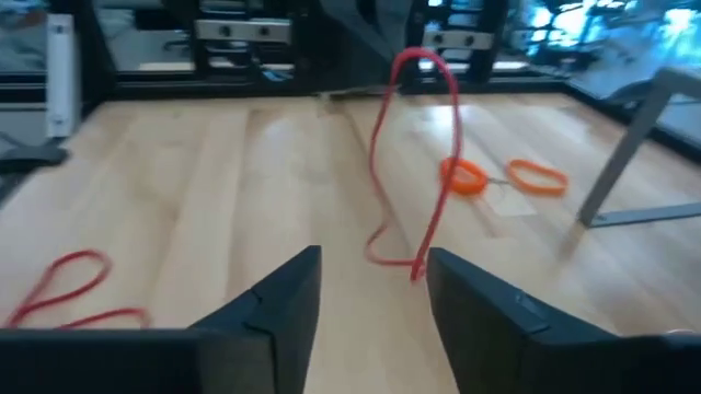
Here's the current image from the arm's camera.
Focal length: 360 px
Query: Is it the case that the spot at (444, 25) lies farther from the camera than the spot at (53, 37)? Reply YES or NO.
Result: NO
Query: Compute the norm of the vector from the spot at (151, 120) to the spot at (378, 337).
Result: 40.0 cm
Query: Need depth of the spot at (71, 137) from the camera.
Result: 40.4 cm
Query: Which is at less depth: the spot at (359, 226) or the spot at (151, 120)?
Result: The spot at (359, 226)
Query: In this image, is the spot at (378, 337) over 9.8 cm away from the camera? Reply YES or NO.
Result: YES
Query: How far into the scene is the spot at (207, 150), counting from the camera?
Result: 39.3 cm
Query: Kindly provide the distance between the spot at (207, 150) and the spot at (444, 25).
Result: 28.3 cm
